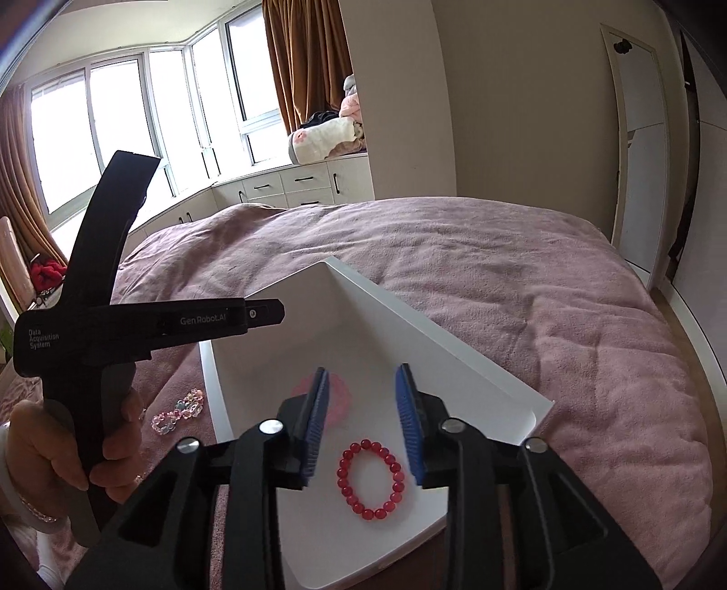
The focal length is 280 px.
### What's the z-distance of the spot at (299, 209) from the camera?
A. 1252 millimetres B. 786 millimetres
B

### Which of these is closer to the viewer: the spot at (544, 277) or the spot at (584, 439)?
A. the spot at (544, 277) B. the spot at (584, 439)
B

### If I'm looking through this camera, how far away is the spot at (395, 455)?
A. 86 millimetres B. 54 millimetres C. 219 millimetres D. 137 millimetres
C

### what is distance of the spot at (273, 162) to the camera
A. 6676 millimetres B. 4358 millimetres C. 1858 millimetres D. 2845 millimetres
C

